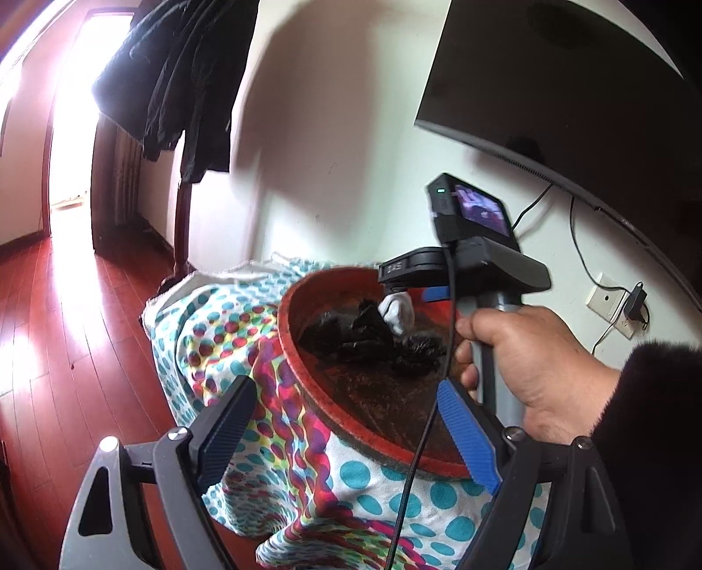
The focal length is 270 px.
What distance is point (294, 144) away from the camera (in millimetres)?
743

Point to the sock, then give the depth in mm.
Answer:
(397, 311), 307 mm

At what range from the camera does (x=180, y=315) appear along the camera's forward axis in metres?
0.41

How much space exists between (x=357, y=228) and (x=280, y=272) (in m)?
0.24

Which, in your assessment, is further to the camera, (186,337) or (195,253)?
(195,253)

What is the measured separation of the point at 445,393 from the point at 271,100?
40.68 inches

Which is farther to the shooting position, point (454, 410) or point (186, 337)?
point (186, 337)

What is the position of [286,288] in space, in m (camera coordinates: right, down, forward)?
(-0.148, -0.035, 0.655)

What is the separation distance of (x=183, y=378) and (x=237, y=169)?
2.841 ft

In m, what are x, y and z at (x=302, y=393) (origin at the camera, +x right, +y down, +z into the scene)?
(-0.034, 0.071, 0.202)

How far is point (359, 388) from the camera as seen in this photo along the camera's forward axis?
0.787 ft

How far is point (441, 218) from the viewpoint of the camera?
202 millimetres

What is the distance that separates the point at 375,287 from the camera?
0.41 m

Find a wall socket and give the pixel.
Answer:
(614, 307)

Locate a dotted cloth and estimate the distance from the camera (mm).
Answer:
[211, 325], 414 mm

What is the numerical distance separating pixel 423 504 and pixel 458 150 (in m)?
0.65

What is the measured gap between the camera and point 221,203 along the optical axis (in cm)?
102.0

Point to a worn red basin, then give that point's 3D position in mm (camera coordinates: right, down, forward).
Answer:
(303, 377), at (-30, 52, 181)

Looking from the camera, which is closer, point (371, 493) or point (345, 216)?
point (371, 493)

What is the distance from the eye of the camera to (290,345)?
20.6 centimetres

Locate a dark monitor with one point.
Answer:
(571,79)

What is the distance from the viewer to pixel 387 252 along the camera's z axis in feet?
2.25
